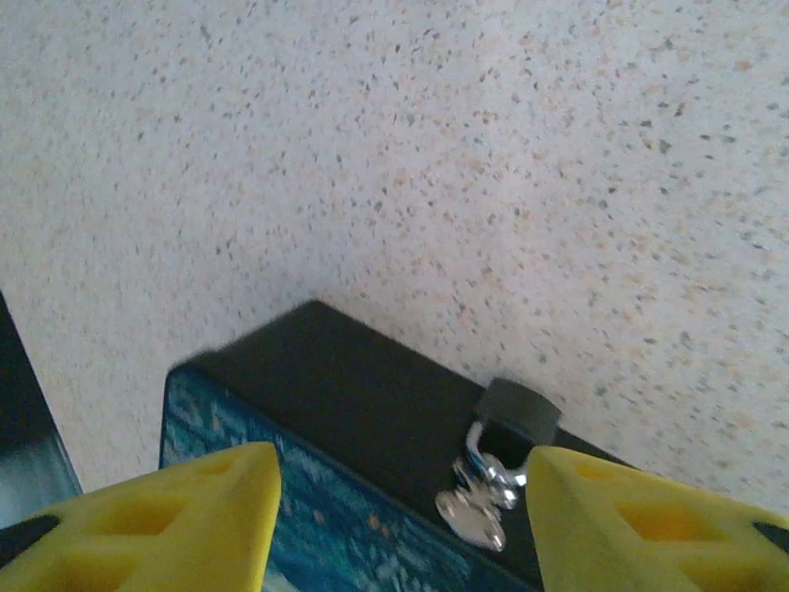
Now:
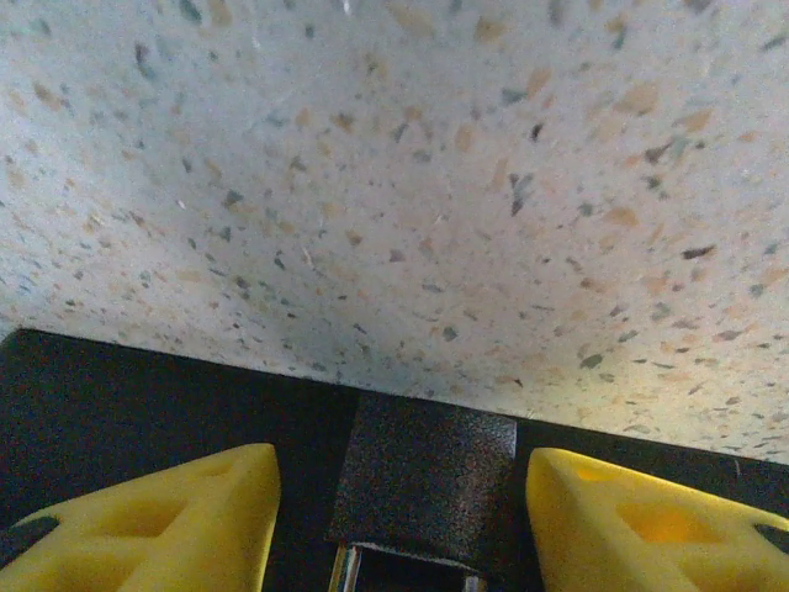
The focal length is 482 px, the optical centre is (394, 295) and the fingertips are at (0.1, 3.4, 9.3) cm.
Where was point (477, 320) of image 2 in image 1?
[558, 353]
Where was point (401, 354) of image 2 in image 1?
[514, 365]
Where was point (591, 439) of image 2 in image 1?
[589, 446]
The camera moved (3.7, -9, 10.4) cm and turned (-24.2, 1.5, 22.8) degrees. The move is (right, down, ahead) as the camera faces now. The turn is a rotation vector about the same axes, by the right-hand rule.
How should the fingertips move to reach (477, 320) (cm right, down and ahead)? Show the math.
Match in image 1: (558, 353)
Lens distortion: small
Corrected for the turn = (558, 353) rotated by (24.2, -1.5, -22.8) degrees = (523, 79)
Shift in y = 79 - 320 = -241 px
Pixels from centre = 79 - 295 = -216 px
Depth = (focal length * move down - pixels from centre * move ahead) / shift = (482 * (-9) - (-216) * 10.4) / (-241) = (-4338 - (-2246.4)) / (-241) = -2091.6 / (-241) = 8.7 cm
Right of the camera = (x - centre x) * depth / focal length = (477 - 394) * 8.7 / 482 = 1.5 cm
Down from the camera = (y - centre y) * depth / focal length = (320 - 295) * 8.7 / 482 = 0.5 cm
Offset = (right, down, depth) - fingertips = (1.5, 0.5, 8.7) - (0.1, 3.4, 9.3) = (1.4, -2.9, -0.6) cm
If I closed now, would that point be between the fingertips? no
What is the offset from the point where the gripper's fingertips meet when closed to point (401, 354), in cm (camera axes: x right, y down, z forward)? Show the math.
Match in image 1: (514, 365)
Lens distortion: small
Corrected for the turn = (514, 365) rotated by (24.2, -1.5, -22.8) degrees = (483, 110)
Shift in y = 110 - 354 = -244 px
Pixels from centre = 110 - 295 = -185 px
Depth = (focal length * move down - pixels from centre * move ahead) / shift = (482 * (-9) - (-185) * 10.4) / (-244) = (-4338 - (-1924)) / (-244) = -2414 / (-244) = 9.9 cm
Right of the camera = (x - centre x) * depth / focal length = (401 - 394) * 9.9 / 482 = 0.1 cm
Down from the camera = (y - centre y) * depth / focal length = (354 - 295) * 9.9 / 482 = 1.2 cm
Offset = (right, down, depth) - fingertips = (0.1, 1.2, 9.9) - (0.1, 3.4, 9.3) = (0.0, -2.2, 0.6) cm
If I closed now, would that point be between the fingertips? no
